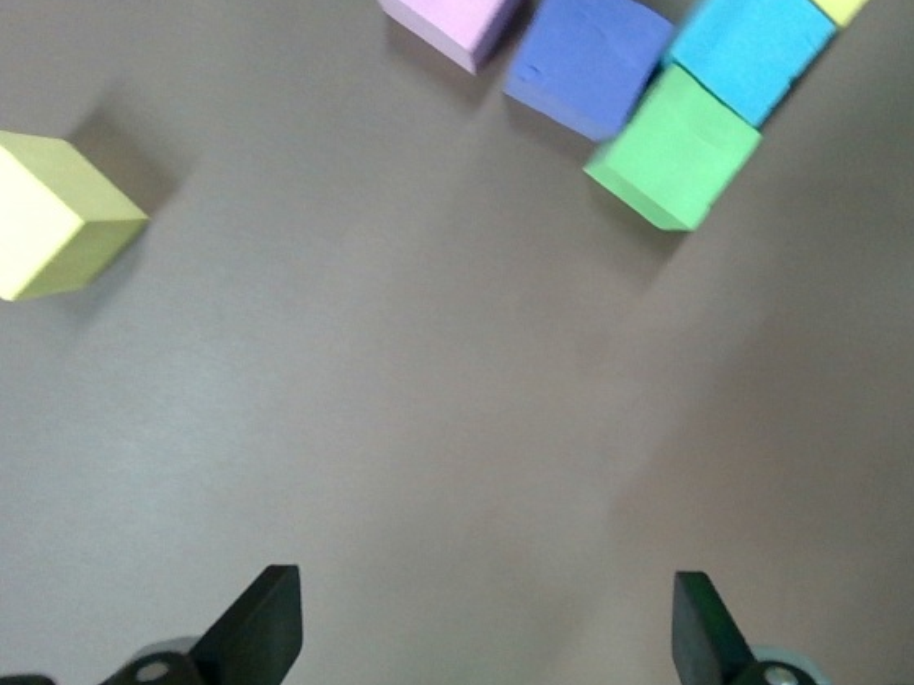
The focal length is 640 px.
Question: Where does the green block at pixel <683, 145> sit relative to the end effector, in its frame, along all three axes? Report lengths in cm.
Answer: 9.0 cm to the right; 16.0 cm up; 17.4 cm forward.

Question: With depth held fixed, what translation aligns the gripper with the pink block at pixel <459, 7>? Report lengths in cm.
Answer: 2.2 cm to the left; 21.9 cm up.

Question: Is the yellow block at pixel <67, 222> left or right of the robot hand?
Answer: Left.

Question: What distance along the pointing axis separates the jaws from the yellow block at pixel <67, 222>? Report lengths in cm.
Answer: Approx. 15.7 cm.

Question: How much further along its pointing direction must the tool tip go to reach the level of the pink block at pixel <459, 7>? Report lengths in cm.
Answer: Approx. 15.4 cm.

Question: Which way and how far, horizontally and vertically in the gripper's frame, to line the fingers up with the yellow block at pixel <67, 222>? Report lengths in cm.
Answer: 21.7 cm to the left; 11.9 cm up.

